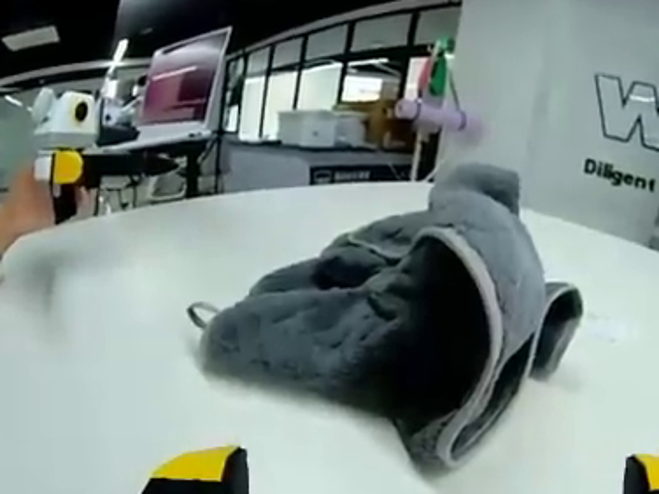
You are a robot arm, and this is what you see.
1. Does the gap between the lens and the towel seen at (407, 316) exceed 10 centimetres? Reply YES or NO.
YES
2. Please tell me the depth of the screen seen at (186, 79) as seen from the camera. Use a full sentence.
The distance from the camera to the screen seen at (186, 79) is 81.0 centimetres.
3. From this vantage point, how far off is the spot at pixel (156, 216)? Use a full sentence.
Seen from the camera, the spot at pixel (156, 216) lies at a depth of 60.4 centimetres.
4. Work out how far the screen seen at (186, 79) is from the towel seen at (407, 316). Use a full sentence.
The straight-line distance between the screen seen at (186, 79) and the towel seen at (407, 316) is 86.9 centimetres.
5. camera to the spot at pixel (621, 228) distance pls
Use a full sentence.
The z-distance from the camera to the spot at pixel (621, 228) is 187.9 centimetres.
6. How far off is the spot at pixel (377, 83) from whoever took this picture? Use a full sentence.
From the viewpoint of this photo, the spot at pixel (377, 83) is 415.1 centimetres away.
